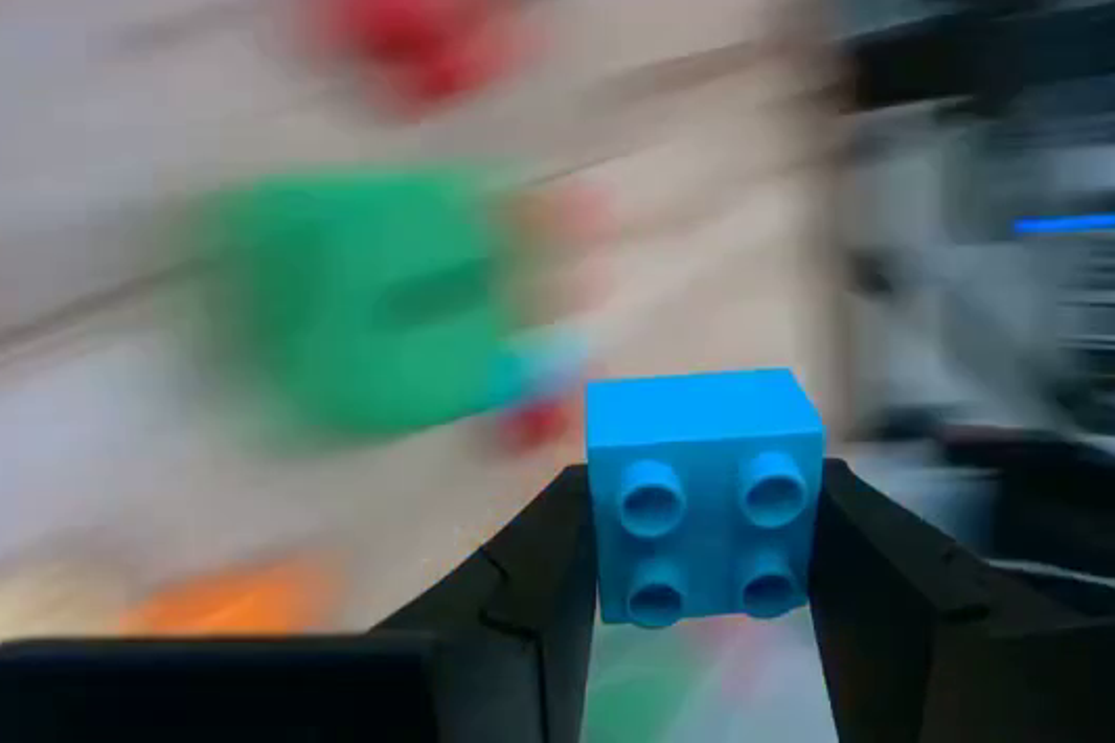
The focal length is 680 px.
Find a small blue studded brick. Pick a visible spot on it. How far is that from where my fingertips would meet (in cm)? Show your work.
Where the fingertips would meet: at (690, 491), depth ≈ 11.0 cm
Small blue studded brick: at (703, 492), depth ≈ 9.0 cm
Forward = object depth - fingertip depth = 9.0 - 11.0 = -2.0 cm
Right of the fingertips ≈ 0.0 cm
Down from the fingertips ≈ -0.3 cm
Total distance = √(forward² + right² + down²) = √((-2.0)² + 0.0² + (-0.3)²) = 2.0 cm
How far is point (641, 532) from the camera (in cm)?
8.7
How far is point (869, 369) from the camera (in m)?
0.678
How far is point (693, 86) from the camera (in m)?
0.417
